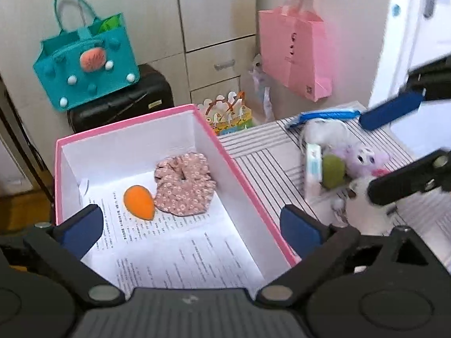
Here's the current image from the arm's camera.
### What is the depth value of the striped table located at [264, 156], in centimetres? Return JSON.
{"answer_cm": 48.7}

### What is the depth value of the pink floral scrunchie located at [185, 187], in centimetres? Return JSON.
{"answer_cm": 40.6}

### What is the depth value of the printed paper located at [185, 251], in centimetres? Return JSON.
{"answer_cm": 36.4}

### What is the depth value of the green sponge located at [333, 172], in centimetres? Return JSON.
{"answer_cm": 40.8}

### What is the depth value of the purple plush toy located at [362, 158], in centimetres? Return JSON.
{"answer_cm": 40.9}

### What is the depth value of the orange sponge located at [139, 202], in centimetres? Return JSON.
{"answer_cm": 39.4}

